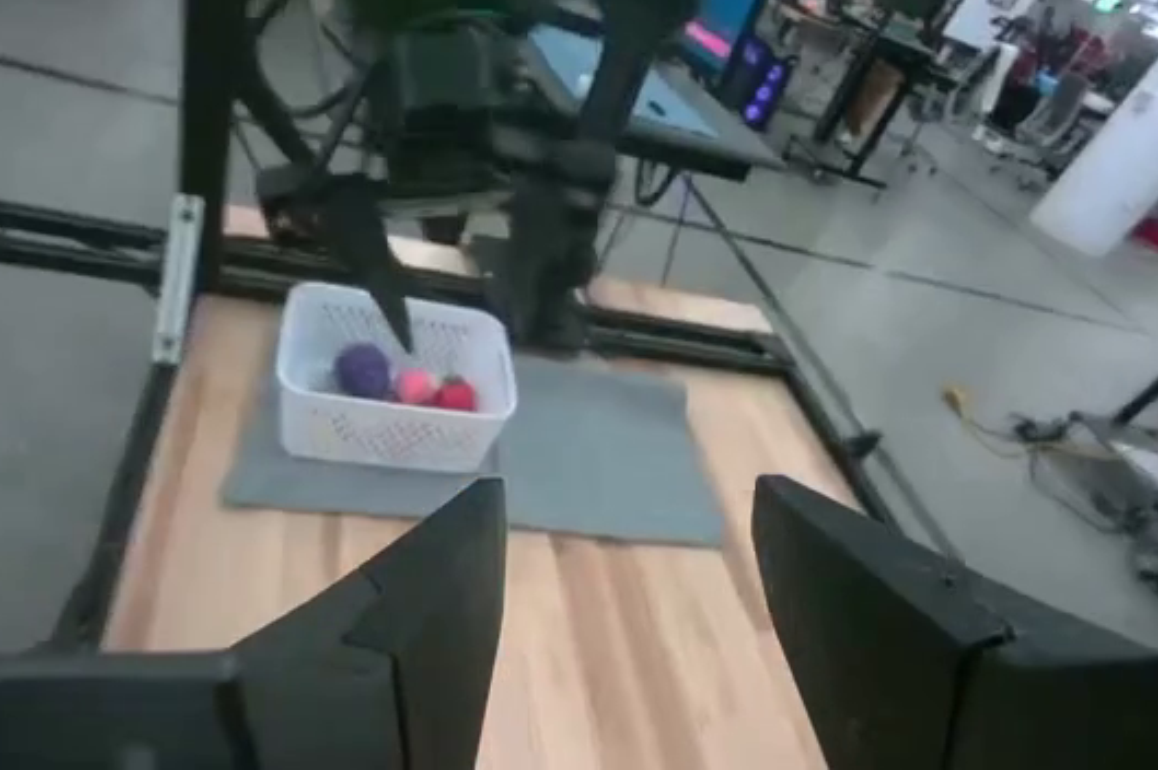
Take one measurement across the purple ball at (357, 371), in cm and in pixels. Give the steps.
True size ≈ 4.8 cm
Edges: (336, 371), (390, 371)
Apparent size = 390 − 336 = 54 px
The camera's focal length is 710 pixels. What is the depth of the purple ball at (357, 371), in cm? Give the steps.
Depth = focal length × true size / apparent size = 710 × 4.8 / 54 = 63.1 cm
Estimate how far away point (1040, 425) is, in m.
3.177
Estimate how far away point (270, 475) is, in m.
0.566
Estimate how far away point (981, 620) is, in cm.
6.2
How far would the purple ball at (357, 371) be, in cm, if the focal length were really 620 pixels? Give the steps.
Depth = focal length × true size / apparent size = 620 × 4.8 / 54 = 55.1 cm
